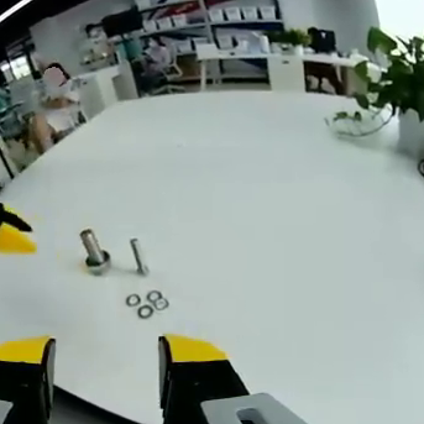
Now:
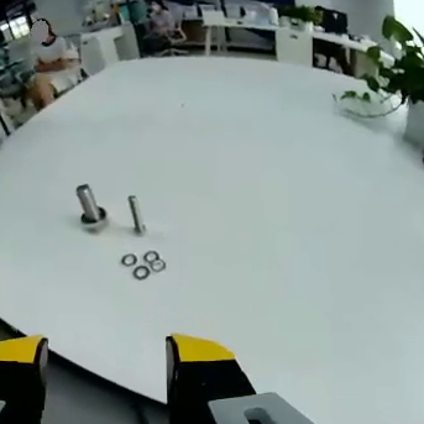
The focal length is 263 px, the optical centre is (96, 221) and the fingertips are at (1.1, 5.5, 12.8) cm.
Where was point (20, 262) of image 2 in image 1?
[26, 304]
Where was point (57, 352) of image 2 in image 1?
[64, 390]
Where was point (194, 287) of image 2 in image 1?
[197, 322]
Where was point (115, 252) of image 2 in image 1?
[119, 293]
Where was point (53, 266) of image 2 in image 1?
[59, 308]
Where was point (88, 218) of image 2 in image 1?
[92, 261]
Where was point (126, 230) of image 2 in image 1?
[129, 272]
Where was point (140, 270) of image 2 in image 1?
[144, 310]
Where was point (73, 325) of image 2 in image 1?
[79, 364]
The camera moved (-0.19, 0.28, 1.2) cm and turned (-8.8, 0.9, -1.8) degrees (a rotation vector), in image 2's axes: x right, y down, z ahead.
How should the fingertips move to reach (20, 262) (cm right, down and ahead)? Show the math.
Same point in image 1: (26, 304)
Lens distortion: small
With the camera's turn undone = (26, 304) rotated by (8.8, -0.9, 1.8) degrees = (22, 259)
Parallax in y = 259 − 262 = -3 px, too small to triangulate
Depth ≈ 35.7 cm
Right of the camera ≈ -10.8 cm
Down from the camera ≈ 5.8 cm
From the fingertips = (right, down, depth) − fingertips = (-10.8, 5.8, 35.7) − (1.1, 5.5, 12.8) = (-11.9, 0.3, 22.9) cm
Would the fingertips close on that exact spot? no
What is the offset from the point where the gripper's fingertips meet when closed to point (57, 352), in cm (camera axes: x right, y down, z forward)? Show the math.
Same point in image 1: (64, 390)
Lens distortion: too large to triangulate
Depth ≈ 25.0 cm
Right of the camera ≈ -4.1 cm
Down from the camera ≈ 13.8 cm
From the fingertips = (right, down, depth) − fingertips = (-4.1, 13.8, 25.0) − (1.1, 5.5, 12.8) = (-5.2, 8.3, 12.2) cm
Would the fingertips close on that exact spot? no
